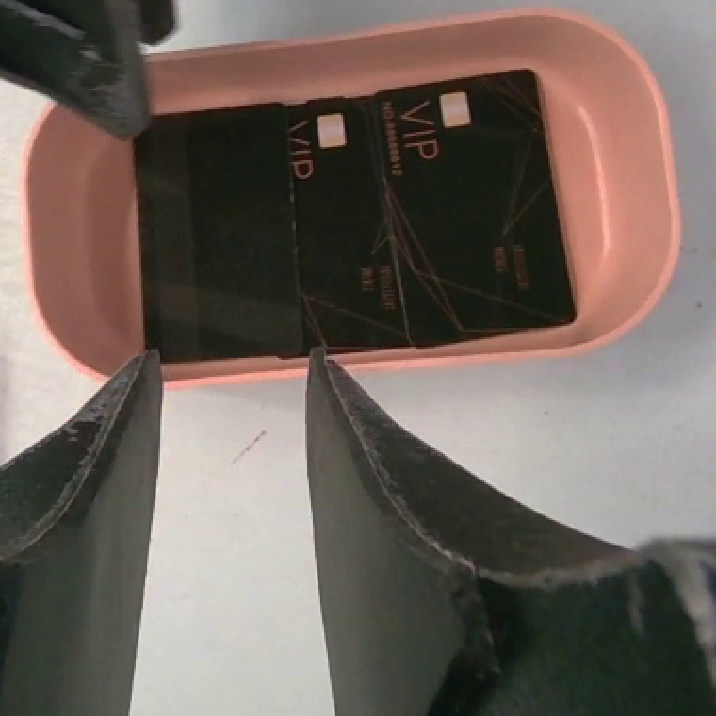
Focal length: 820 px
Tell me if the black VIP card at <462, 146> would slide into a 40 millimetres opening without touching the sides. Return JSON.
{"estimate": false}
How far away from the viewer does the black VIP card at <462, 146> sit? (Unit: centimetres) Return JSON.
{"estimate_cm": 26.9}
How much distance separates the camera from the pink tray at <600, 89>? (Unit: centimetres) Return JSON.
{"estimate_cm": 25.4}
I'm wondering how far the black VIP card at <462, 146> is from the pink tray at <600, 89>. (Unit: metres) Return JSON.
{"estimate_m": 0.045}
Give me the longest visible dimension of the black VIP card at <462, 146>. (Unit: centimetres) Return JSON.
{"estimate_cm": 8.4}
